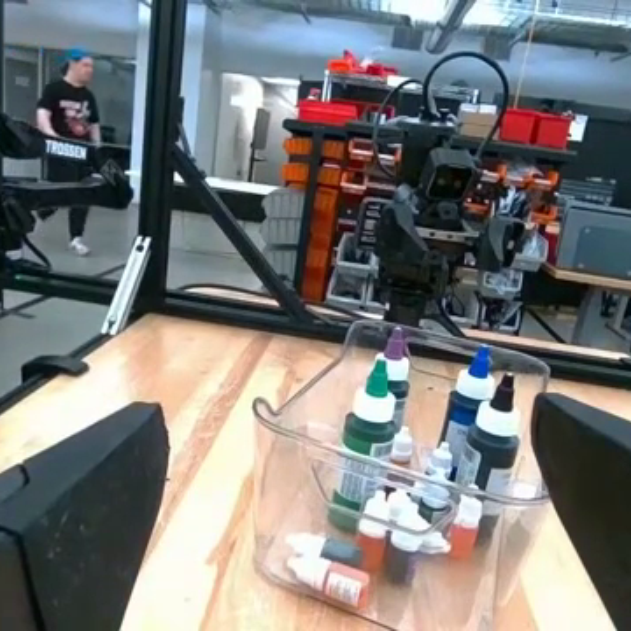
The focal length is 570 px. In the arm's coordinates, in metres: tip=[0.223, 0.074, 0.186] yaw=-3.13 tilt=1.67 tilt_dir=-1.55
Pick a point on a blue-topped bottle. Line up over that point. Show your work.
Blue-topped bottle: at (474, 391)
Going straight down, the gripper lands: below the picture
Offset right in the picture ≈ 0.124 m
Offset up in the picture ≈ 0.277 m
Picture right, in the arm's axes = (cos(yaw), sin(yaw)) = (cos(-3.13), sin(-3.13)) = (-1.000, -0.012)
Picture up, in the arm's axes = (-sin(yaw), cos(yaw)) = (0.012, -1.000)
Move = offset right × picture right + offset up × picture up = 0.124 × (-1.000, -0.012) + 0.277 × (0.012, -1.000) = (-0.121, -0.278) m
Target = tip + move = (0.223, 0.074) + (-0.121, -0.278) = (0.102, -0.204) m
Length of the move = √((-0.121)² + (-0.278)²) = 0.303 m
Lined up before moving (within 0.02 m)? 0.303 ≥ 0.02, so no
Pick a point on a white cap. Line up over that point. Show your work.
White cap: at (305, 542)
Going straight down, the gripper lands: below the picture
Offset right in the picture ≈ 0.010 m
Offset up in the picture ≈ 0.174 m
Picture right, in the arm's axes = (cos(yaw), sin(yaw)) = (cos(-3.13), sin(-3.13)) = (-1.000, -0.012)
Picture up, in the arm's axes = (-sin(yaw), cos(yaw)) = (0.012, -1.000)
Move = offset right × picture right + offset up × picture up = 0.010 × (-1.000, -0.012) + 0.174 × (0.012, -1.000) = (-0.008, -0.174) m
Target = tip + move = (0.223, 0.074) + (-0.008, -0.174) = (0.215, -0.100) m
Length of the move = √((-0.008)² + (-0.174)²) = 0.174 m
Lined up before moving (within 0.02 m)? 0.174 ≥ 0.02, so no
